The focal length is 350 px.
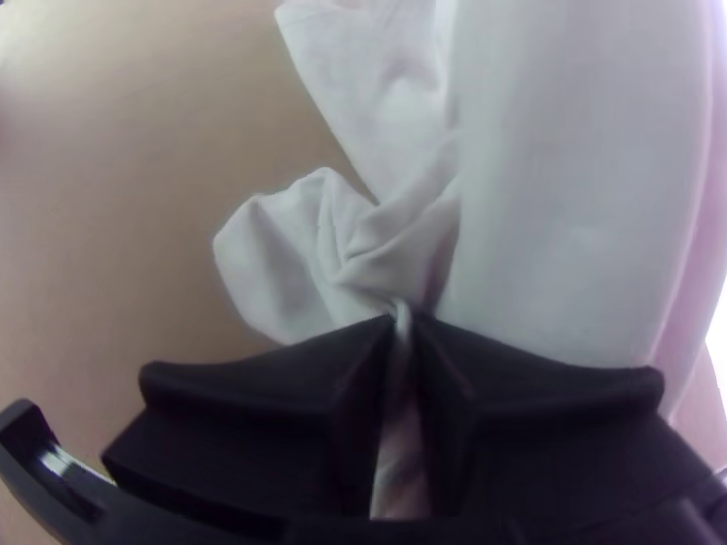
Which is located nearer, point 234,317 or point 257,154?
point 234,317

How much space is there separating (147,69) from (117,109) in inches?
1.68

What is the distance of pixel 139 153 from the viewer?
0.165m

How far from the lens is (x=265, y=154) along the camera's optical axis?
0.185m

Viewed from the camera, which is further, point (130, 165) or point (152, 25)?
point (152, 25)

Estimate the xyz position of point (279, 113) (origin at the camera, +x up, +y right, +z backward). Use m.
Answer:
(0.097, -0.055, -0.197)

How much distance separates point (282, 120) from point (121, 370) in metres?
0.168

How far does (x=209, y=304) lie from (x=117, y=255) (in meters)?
0.058

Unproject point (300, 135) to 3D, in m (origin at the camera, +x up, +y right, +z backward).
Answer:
(0.080, -0.039, -0.194)

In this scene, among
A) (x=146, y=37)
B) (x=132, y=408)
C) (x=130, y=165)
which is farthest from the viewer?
(x=146, y=37)

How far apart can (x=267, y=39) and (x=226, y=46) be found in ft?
0.108

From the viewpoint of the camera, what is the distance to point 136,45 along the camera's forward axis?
187mm

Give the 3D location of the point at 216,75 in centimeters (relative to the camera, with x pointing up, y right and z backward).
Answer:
(13.1, -10.6, -19.6)

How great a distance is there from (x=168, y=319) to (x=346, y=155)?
0.130 meters

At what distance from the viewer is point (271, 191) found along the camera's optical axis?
178mm

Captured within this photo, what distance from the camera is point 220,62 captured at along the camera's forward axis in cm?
20.1

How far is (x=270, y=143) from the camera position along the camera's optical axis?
188 millimetres

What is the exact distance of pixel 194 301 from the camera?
0.151 m

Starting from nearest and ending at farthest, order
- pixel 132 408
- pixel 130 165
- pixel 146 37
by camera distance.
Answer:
pixel 132 408 < pixel 130 165 < pixel 146 37

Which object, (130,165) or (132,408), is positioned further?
(130,165)

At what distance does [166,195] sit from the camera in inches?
6.40

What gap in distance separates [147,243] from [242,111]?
0.329 ft

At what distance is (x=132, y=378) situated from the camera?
0.131 meters
